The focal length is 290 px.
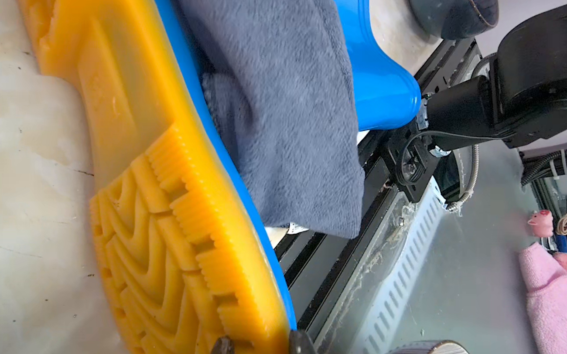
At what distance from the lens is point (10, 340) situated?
103 mm

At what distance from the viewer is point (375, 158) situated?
0.300 m

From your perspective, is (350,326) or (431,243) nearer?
(350,326)

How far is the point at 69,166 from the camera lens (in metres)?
0.127

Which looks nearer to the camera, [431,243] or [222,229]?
[222,229]

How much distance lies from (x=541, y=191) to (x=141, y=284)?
32.72 inches

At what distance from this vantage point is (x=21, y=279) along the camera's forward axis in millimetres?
108

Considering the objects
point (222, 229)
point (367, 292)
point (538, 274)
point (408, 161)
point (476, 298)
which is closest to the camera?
point (222, 229)

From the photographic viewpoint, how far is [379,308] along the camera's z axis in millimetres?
253

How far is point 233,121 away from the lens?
4.83 inches

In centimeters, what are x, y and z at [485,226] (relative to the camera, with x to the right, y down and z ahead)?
(28.2, 6.7, 44.2)

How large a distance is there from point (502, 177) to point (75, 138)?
617mm

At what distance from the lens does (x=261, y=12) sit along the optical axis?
118 mm

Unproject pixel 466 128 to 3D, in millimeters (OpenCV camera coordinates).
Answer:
(178, -44, 310)

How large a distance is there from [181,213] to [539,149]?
71.4 centimetres

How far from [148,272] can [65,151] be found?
0.074 metres

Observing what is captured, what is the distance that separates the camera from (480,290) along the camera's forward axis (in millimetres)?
391

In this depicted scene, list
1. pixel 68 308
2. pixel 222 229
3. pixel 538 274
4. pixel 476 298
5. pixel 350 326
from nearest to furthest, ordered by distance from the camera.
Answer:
pixel 222 229, pixel 68 308, pixel 350 326, pixel 476 298, pixel 538 274

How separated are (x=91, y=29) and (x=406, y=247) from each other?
0.976 feet

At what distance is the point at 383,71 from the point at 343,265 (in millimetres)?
138

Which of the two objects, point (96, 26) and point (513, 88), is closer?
point (96, 26)

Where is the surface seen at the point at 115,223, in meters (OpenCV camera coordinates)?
(-0.065, 0.017, 0.106)

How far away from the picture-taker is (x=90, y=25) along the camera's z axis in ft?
0.322
